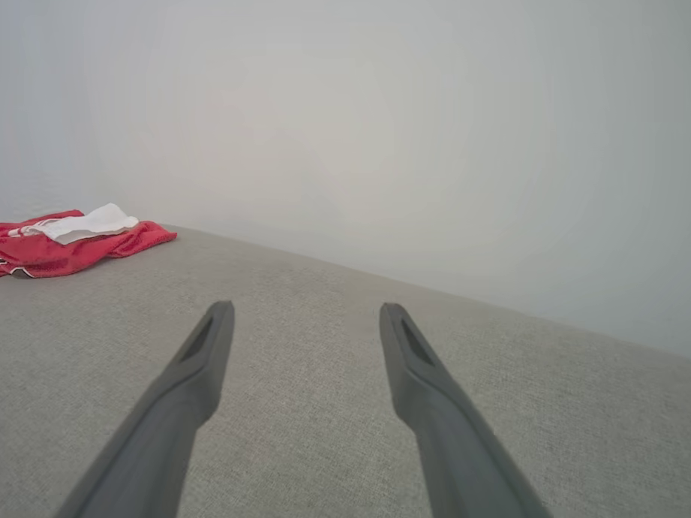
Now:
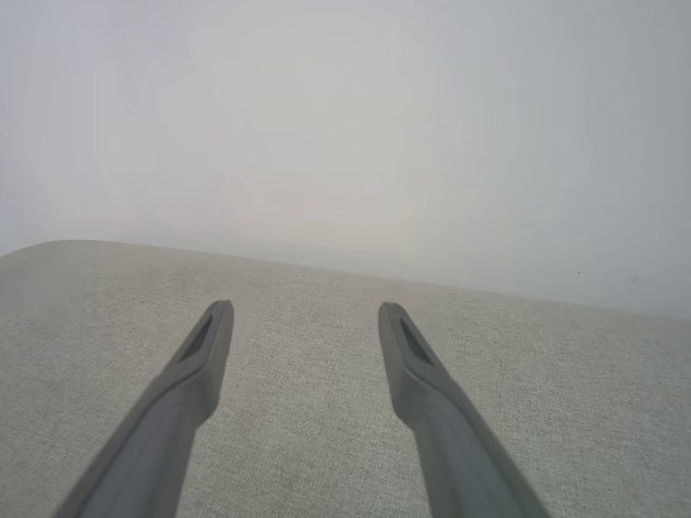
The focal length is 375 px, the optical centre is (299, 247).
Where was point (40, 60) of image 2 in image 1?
[143, 51]
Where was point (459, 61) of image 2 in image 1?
[574, 89]
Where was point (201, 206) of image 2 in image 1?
[278, 205]
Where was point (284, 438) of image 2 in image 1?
[388, 454]
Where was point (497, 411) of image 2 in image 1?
[605, 460]
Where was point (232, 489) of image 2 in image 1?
[341, 497]
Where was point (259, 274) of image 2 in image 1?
[343, 282]
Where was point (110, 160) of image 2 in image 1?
[196, 152]
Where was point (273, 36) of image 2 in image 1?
[378, 47]
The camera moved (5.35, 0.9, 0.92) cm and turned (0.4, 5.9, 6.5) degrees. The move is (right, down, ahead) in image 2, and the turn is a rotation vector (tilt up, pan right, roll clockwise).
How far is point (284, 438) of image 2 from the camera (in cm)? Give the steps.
Match in image 1: (388, 454)
Lens distortion: small
With the camera's turn undone = (388, 454) rotated by (-0.4, -5.9, -6.5) degrees = (371, 444)
Disparity in x = 371 - 284 = 87 px
Pixels from centre = 371 - 299 = 72 px
Depth = (focal length * move right - pixels from centre * move ahead) / disparity = (375 * 5.35 - 72 * 0.92) / 87 = (2006.25 - 66.24) / 87 = 1940.01 / 87 = 22.3 cm
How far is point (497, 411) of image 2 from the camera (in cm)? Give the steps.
Match in image 1: (605, 460)
Lens distortion: too large to triangulate
Depth by eye: about 22.8 cm
